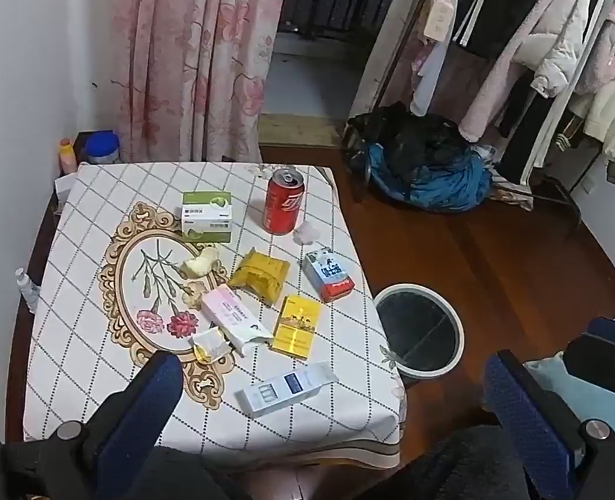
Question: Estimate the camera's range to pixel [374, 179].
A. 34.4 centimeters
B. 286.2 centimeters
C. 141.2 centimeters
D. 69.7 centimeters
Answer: C

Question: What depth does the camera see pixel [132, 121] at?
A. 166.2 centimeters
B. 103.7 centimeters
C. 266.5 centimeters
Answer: B

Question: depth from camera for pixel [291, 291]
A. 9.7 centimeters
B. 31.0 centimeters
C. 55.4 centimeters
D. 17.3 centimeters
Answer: C

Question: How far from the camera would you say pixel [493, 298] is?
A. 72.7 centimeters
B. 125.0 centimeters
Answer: B

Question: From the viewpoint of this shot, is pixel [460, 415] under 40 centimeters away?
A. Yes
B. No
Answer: B

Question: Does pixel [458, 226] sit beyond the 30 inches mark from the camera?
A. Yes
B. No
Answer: A

